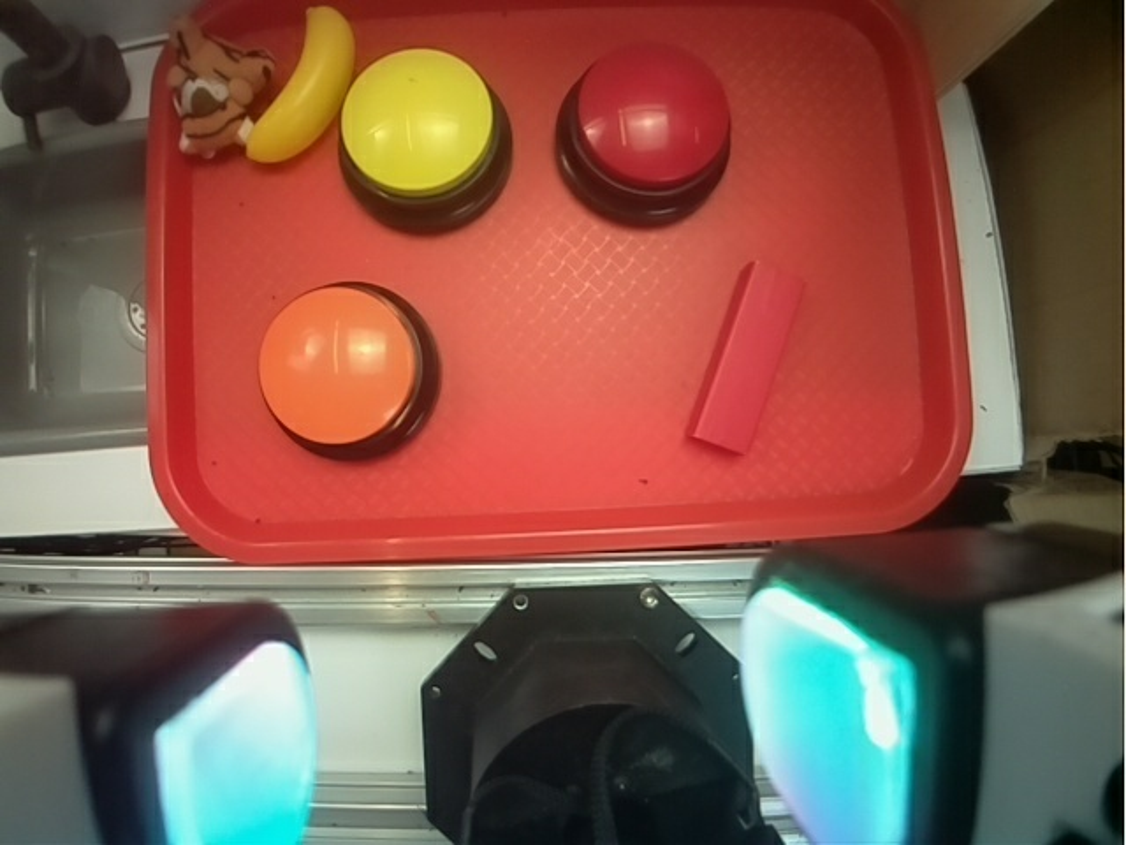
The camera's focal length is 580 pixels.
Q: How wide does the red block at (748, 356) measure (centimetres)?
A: 3.0 cm
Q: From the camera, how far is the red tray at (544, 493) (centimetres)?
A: 29.6 cm
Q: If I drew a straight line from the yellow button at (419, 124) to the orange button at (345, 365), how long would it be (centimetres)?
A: 11.9 cm
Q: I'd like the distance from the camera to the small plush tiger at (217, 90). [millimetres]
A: 278 mm
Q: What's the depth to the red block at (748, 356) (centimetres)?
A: 28.7 cm
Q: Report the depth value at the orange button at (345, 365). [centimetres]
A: 26.6 cm
